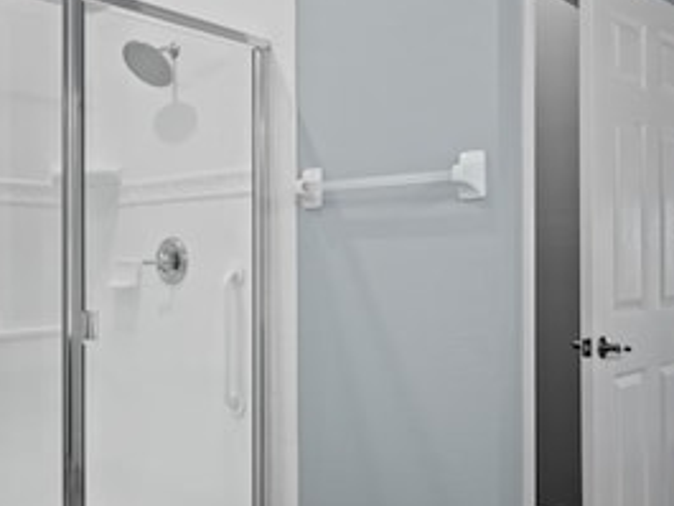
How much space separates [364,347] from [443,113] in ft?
2.34

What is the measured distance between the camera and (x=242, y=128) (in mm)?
2583

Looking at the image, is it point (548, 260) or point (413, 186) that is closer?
point (413, 186)

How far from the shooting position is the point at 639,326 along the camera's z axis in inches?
107

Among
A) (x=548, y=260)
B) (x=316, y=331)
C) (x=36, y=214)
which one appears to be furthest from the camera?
(x=548, y=260)

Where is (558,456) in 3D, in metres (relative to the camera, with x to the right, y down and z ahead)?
(0.92, 0.88, 3.59)

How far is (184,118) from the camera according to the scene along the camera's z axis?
2503 mm

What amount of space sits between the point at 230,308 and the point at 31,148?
87 centimetres

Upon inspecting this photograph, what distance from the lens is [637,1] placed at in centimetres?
273

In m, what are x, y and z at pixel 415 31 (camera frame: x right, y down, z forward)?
(0.21, -0.63, 2.29)

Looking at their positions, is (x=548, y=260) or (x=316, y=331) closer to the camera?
(x=316, y=331)

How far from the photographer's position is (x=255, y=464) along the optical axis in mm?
2576

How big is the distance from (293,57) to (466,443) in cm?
130

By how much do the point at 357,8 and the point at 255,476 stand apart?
1.53m

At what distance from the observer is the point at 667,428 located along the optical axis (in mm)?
2904

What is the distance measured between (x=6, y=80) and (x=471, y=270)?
1.37m

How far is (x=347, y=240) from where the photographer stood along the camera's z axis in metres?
2.42

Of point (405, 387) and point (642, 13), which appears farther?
point (642, 13)

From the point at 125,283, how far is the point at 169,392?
442 millimetres

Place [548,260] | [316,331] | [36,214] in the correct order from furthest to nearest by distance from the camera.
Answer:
[548,260]
[316,331]
[36,214]

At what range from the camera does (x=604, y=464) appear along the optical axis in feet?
8.17

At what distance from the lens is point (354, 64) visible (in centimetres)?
241

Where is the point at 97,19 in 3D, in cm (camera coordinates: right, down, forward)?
(-67, -66, 209)
